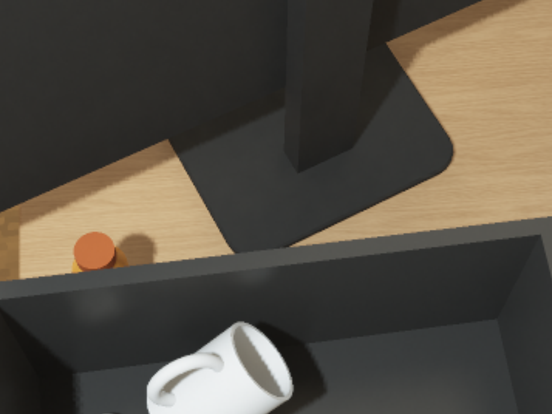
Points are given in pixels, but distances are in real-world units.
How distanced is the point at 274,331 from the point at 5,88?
28.6 cm

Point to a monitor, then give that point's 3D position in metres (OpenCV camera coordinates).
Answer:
[181,20], at (-0.062, -0.123, 0.764)

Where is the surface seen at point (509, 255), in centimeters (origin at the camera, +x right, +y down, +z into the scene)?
(16.9, 3.5, 81.3)

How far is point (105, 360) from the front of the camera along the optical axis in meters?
0.90

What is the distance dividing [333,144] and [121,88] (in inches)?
9.28

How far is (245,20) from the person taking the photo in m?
0.80

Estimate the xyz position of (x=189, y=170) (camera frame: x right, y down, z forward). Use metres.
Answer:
(-0.074, -0.031, 0.987)

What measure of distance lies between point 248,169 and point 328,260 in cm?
23.1

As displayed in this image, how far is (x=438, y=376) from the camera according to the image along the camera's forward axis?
2.993ft

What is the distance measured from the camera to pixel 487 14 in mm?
1075

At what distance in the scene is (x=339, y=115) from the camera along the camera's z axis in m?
0.93

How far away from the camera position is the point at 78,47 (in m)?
0.73

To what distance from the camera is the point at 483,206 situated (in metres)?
0.98

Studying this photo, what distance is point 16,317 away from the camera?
2.600ft
